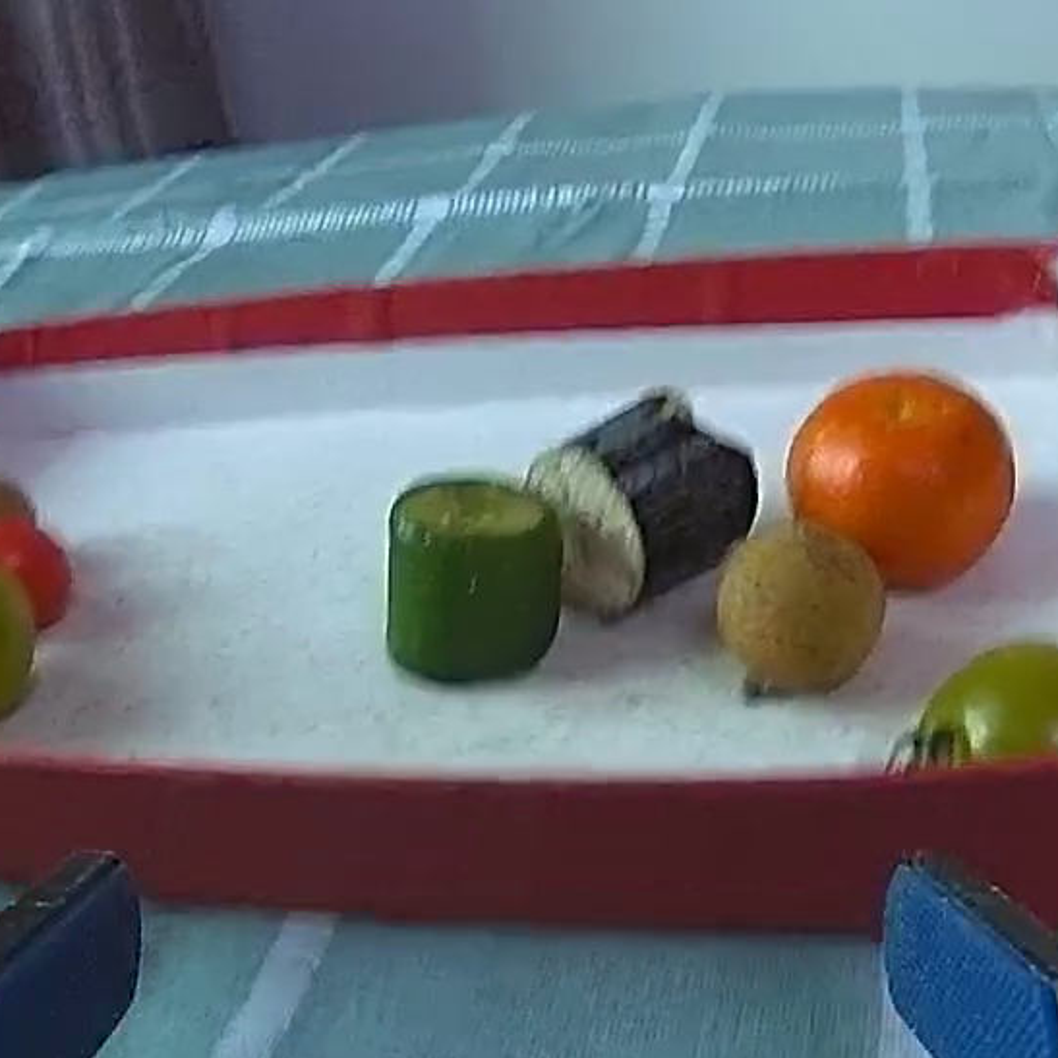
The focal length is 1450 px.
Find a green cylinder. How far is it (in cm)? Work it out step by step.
Pixel: (474, 581)
Edges: (473, 476), (473, 685)
Apparent size = 685 − 476 = 209 px
Physical size ≈ 4.0 cm
Depth = focal length × physical size / apparent size = 1450 × 4.0 / 209 = 27.8 cm
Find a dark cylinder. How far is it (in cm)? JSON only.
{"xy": [658, 499], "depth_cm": 26.7}
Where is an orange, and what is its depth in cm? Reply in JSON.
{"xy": [904, 480], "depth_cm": 26.0}
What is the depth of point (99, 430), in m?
0.40
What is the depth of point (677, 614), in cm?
27.9
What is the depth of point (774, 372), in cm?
35.3
